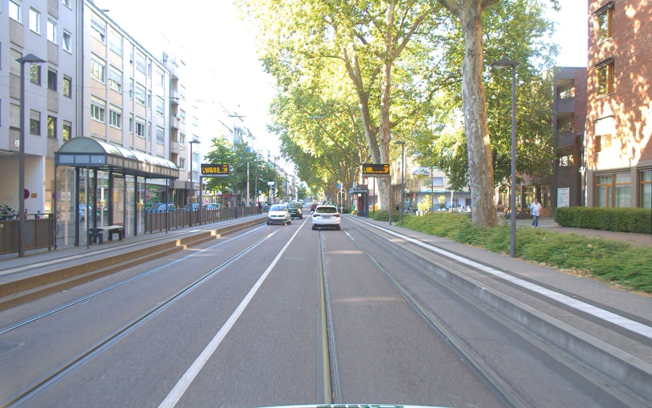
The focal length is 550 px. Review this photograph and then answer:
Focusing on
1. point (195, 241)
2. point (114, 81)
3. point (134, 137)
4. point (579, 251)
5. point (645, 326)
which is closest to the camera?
point (645, 326)

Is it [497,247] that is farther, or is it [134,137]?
[134,137]

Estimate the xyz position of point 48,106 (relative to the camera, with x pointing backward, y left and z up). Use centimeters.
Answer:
(-3272, 1687, 537)

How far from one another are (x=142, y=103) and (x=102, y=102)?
955 cm

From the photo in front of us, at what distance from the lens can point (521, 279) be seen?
8789mm

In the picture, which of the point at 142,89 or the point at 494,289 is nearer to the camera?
the point at 494,289

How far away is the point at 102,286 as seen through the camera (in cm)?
1022

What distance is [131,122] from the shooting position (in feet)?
156

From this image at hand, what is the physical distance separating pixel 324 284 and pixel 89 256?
578 cm

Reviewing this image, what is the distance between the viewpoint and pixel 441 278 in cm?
1027

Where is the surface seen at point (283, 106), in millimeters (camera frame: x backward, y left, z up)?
(-65851, 5735, 10784)

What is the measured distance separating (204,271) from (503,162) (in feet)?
136

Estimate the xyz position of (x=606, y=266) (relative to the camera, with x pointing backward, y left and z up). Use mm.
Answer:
(-9260, -4649, -1059)

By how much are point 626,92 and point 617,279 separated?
949 inches

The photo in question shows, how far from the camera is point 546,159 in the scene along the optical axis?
161 feet

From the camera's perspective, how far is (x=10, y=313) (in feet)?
25.1

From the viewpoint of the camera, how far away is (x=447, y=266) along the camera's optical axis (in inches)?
416

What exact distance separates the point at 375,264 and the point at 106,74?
3459 cm

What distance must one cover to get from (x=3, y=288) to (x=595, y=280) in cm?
918

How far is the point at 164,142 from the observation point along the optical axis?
5738 centimetres

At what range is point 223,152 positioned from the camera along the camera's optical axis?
68535 mm

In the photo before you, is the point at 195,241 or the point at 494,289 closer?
the point at 494,289

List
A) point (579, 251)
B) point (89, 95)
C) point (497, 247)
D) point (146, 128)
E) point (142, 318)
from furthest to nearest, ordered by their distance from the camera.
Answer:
point (146, 128), point (89, 95), point (497, 247), point (579, 251), point (142, 318)
